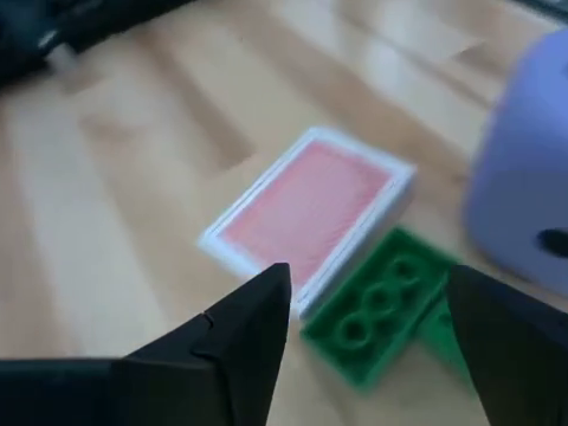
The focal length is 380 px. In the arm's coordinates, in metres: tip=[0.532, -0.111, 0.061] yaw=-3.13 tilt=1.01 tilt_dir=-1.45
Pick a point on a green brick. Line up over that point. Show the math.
Green brick: pixel (380, 310)
Where the gripper would land: (388, 341)
Gap right in the picture ≈ -0.003 m
Gap up in the picture ≈ 0.012 m
Picture right, in the arm's axes = (cos(yaw), sin(yaw)) = (cos(-3.13), sin(-3.13)) = (-1.000, -0.012)
Picture up, in the arm's axes = (-sin(yaw), cos(yaw)) = (0.012, -1.000)
Move = gap right × picture right + gap up × picture up = -0.003 × (-1.000, -0.012) + 0.012 × (0.012, -1.000) = (0.003, -0.012) m
Goal = tip + move = (0.532, -0.111) + (0.003, -0.012) = (0.535, -0.123) m
Distance to move = √(0.003² + (-0.012)²) = 0.012 m
Lined up to begin with (within 0.02 m)? 0.012 < 0.02, so yes
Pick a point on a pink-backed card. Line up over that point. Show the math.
Pink-backed card: pixel (312, 213)
Where the gripper would land: (388, 341)
Gap right in the picture ≈ -0.031 m
Gap up in the picture ≈ 0.061 m
Picture right, in the arm's axes = (cos(yaw), sin(yaw)) = (cos(-3.13), sin(-3.13)) = (-1.000, -0.012)
Picture up, in the arm's axes = (-sin(yaw), cos(yaw)) = (0.012, -1.000)
Move = gap right × picture right + gap up × picture up = -0.031 × (-1.000, -0.012) + 0.061 × (0.012, -1.000) = (0.032, -0.061) m
Goal = tip + move = (0.532, -0.111) + (0.032, -0.061) = (0.564, -0.172) m
Distance to move = √(0.032² + (-0.061)²) = 0.069 m
Lined up to begin with (within 0.02 m)? 0.069 ≥ 0.02, so no
